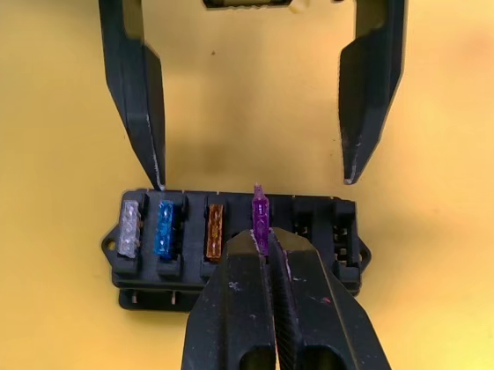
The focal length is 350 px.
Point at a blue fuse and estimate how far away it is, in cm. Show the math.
Position in the image: (165, 213)
Edges: (162, 257), (168, 201)
Span in the image = √((168 − 162)² + (257 − 201)²) = 56 px
Physical span ≈ 2.1 cm
Depth = focal length × physical span / span in the image = 350 × 2.1 / 56 = 13.1 cm
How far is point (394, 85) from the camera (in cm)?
11.6
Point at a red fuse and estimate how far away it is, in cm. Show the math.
Position in the image: (215, 210)
Edges: (213, 260), (216, 205)
Span in the image = √((216 − 213)² + (260 − 205)²) = 55 px
Physical span ≈ 2.2 cm
Depth = focal length × physical span / span in the image = 350 × 2.2 / 55 = 14.0 cm
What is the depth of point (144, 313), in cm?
14.4
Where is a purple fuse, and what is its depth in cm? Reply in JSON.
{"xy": [260, 204], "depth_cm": 10.8}
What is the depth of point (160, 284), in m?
0.13
